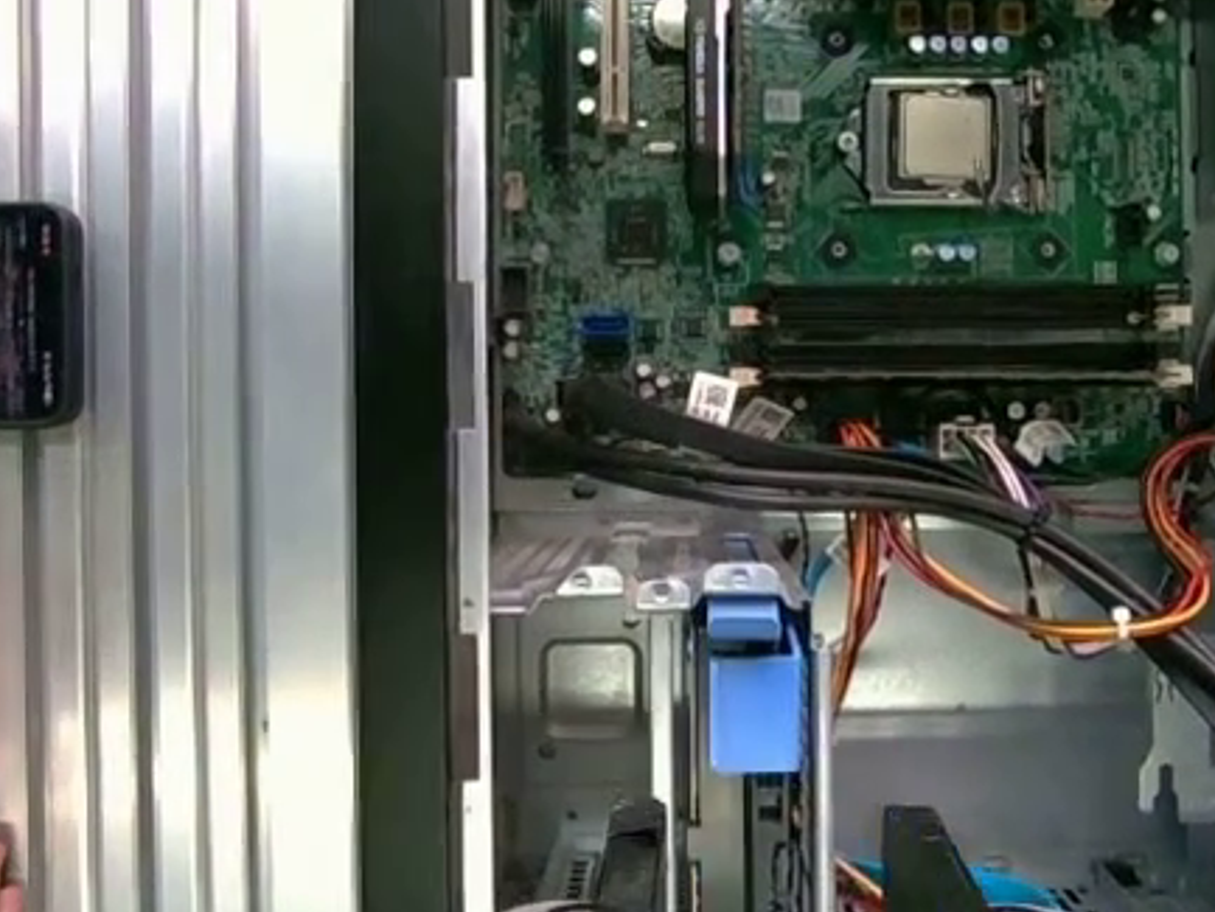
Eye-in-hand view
Estimate the blue bracket located at [753, 635]'s real width, not how big it looks in the image. -> About 0.022 m.
Estimate the processor socket's real width, not how big it looks in the image. -> About 0.054 m.
how long is the thing, the blue bracket located at [753, 635] -> About 0.040 m.
